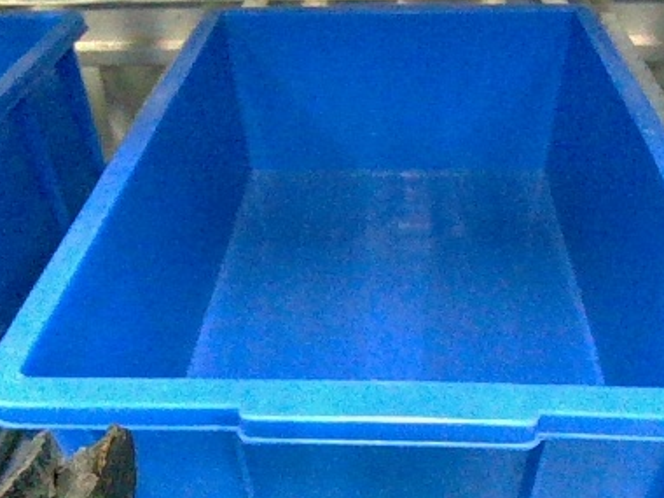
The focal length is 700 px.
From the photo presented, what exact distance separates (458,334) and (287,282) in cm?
16.2

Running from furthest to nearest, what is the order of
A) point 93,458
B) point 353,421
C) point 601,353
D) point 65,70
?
point 65,70 > point 601,353 > point 353,421 > point 93,458

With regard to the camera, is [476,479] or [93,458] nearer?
[93,458]

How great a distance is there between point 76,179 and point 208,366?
0.24 meters

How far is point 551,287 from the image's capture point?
0.59 meters

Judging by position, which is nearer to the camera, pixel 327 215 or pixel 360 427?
pixel 360 427

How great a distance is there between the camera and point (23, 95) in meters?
0.57

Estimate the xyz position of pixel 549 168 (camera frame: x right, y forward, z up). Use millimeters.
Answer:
(229, 728, 84)

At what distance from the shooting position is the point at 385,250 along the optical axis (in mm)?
652

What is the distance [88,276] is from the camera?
1.217 feet

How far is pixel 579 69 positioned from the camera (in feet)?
2.03

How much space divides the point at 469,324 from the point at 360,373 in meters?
0.10

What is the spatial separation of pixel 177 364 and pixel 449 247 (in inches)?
10.86

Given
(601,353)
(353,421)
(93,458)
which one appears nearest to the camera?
(93,458)

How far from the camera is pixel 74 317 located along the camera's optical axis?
35.3cm

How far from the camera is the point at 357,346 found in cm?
54.8

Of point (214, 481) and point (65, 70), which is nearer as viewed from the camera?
point (214, 481)

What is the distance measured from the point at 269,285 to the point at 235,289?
31 millimetres

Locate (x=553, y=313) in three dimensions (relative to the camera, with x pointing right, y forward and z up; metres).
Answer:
(0.182, 0.560, -0.053)

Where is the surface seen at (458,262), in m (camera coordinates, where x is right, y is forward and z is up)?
(0.115, 0.628, -0.013)

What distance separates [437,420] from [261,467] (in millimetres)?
99

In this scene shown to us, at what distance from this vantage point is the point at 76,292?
1.170 feet

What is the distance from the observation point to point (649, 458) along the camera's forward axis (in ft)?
0.96
